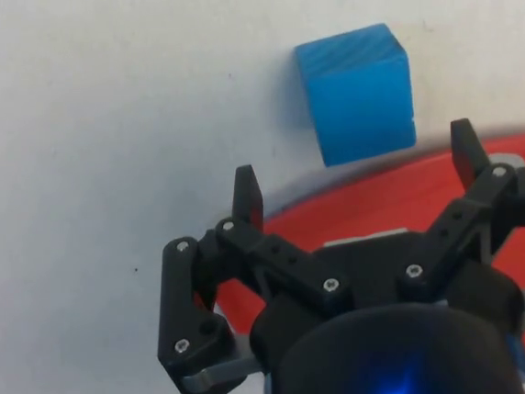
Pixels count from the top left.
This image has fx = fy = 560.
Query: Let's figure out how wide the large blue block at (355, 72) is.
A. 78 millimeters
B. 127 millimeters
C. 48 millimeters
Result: C.
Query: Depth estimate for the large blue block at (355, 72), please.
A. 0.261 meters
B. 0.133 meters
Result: A.
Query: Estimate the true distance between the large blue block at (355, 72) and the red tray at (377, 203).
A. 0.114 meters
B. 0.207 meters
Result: A.
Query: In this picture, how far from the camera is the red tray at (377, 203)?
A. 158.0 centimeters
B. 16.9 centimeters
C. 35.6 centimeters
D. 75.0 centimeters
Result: C.
